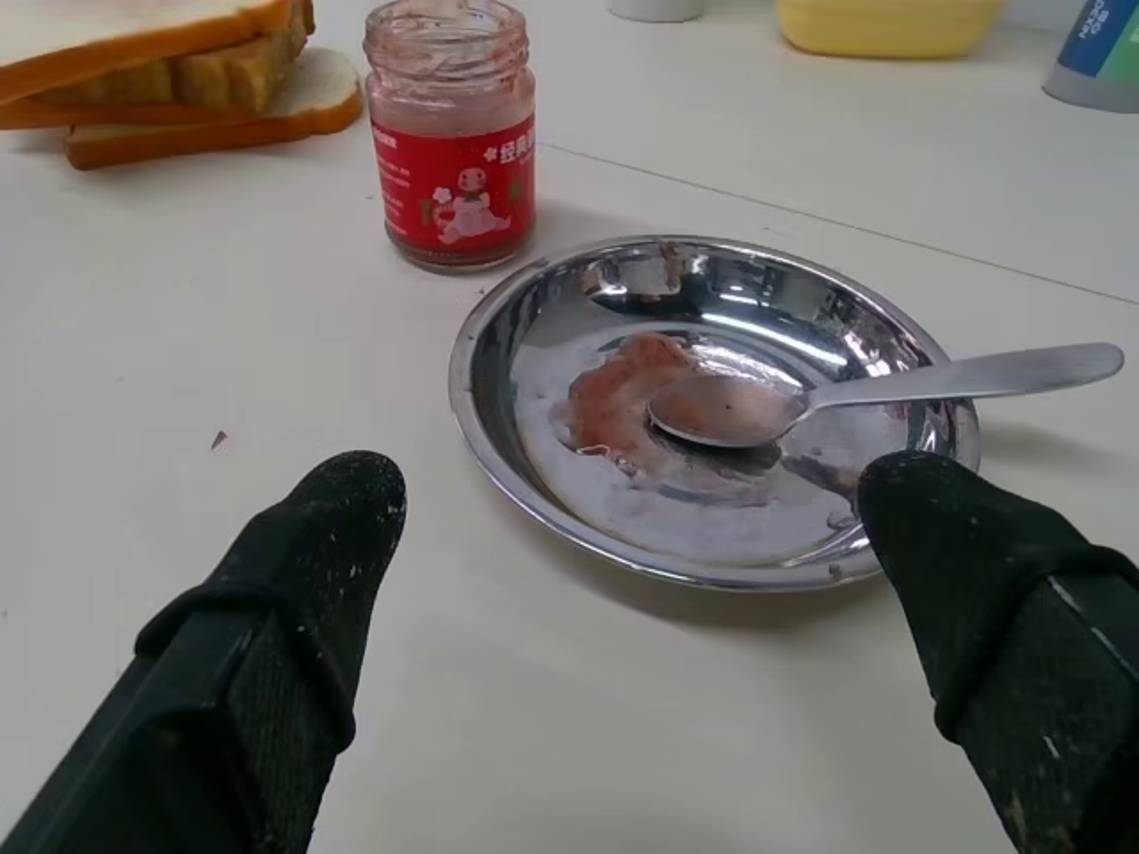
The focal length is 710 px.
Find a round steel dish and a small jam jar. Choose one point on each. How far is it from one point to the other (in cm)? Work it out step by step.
Round steel dish: pixel (737, 520), depth ≈ 18.4 cm
Small jam jar: pixel (449, 80), depth ≈ 21.8 cm
Difference across the image ≈ 15.6 cm
Depth difference = 21.8 - 18.4 = 3.4 cm
Total distance = √(difference across the image² + depth difference²) = √(15.6² + 3.4²) = 16.0 cm
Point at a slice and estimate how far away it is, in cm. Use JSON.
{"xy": [317, 102], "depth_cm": 34.7}
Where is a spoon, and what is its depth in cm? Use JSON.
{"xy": [714, 410], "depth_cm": 21.7}
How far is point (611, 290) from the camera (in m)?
0.242
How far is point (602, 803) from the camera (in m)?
0.136
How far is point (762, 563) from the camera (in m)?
0.171
